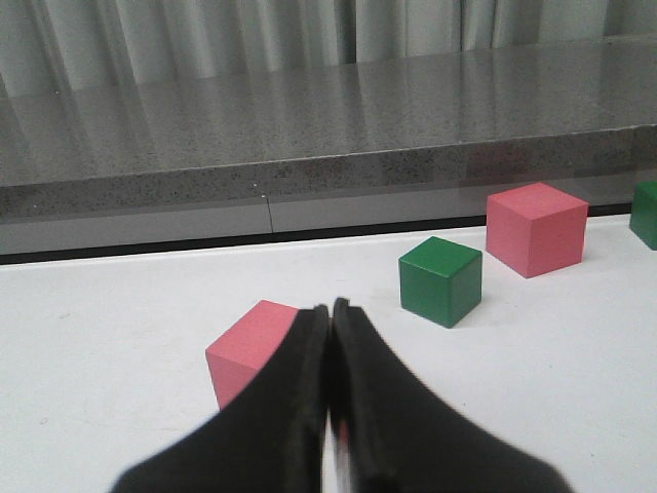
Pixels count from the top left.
To pick up the green cube at x=441, y=269, how wide is it across?
1: 6.5 centimeters
2: 11.3 centimeters
Answer:
1
distance from camera to the green cube at x=441, y=269?
1: 39.0 centimeters
2: 10.7 centimeters
3: 5.6 centimeters
4: 20.5 centimeters
Answer:
1
